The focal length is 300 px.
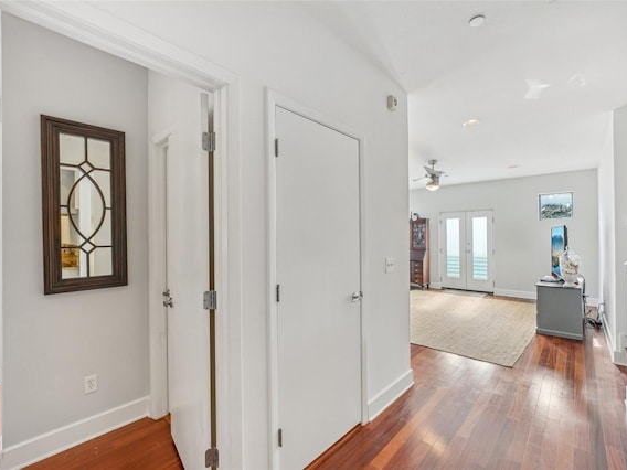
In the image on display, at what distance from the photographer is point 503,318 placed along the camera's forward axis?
4.99 meters

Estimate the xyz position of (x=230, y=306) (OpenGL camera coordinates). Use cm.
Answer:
(-40, -34, -147)

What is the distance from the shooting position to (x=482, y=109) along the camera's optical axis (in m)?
3.29

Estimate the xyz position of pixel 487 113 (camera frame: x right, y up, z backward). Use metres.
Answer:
(1.96, 1.37, -3.38)

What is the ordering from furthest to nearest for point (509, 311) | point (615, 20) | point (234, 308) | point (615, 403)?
point (509, 311) → point (615, 403) → point (615, 20) → point (234, 308)

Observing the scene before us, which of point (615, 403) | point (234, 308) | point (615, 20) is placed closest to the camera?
point (234, 308)

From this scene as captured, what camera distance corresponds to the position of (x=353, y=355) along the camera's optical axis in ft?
7.14

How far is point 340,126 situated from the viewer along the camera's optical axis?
6.83 feet

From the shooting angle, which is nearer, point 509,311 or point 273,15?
point 273,15

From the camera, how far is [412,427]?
2.20 metres

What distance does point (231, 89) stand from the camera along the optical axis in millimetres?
1467

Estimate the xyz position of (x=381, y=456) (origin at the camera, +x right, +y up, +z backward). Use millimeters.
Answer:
(431, -1402, -1920)

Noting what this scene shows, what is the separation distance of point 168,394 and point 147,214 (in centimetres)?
143

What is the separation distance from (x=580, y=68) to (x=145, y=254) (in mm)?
3887

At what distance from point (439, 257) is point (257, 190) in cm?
742

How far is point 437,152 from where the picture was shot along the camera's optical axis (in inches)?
194

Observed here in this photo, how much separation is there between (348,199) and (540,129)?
3364mm

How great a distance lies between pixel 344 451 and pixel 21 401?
2.03 metres

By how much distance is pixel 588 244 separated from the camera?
19.9 feet

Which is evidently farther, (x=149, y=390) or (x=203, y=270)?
(x=149, y=390)

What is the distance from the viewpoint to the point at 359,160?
7.46 feet

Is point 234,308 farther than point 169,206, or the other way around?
point 169,206

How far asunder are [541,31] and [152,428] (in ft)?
12.9
